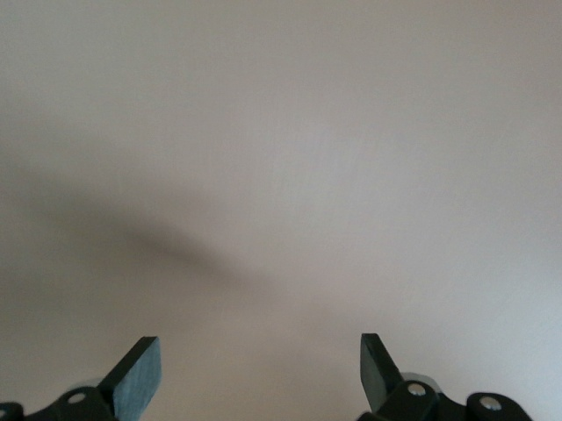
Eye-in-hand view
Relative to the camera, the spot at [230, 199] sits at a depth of 0.296 meters.
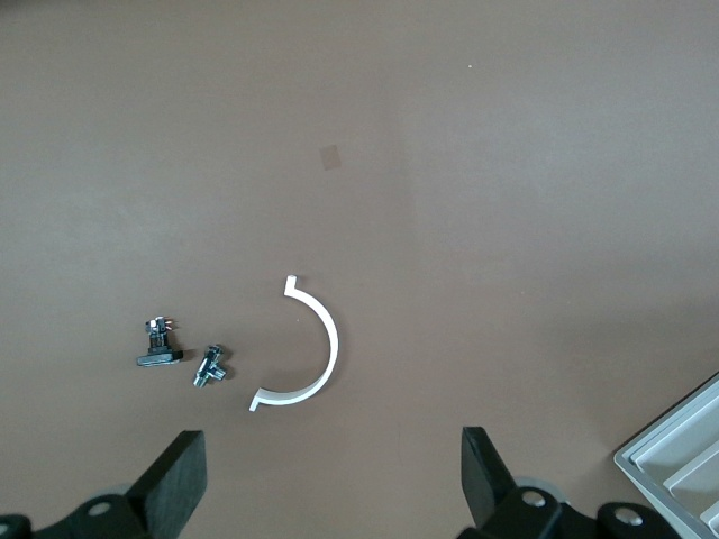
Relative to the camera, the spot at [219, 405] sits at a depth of 0.614 meters.
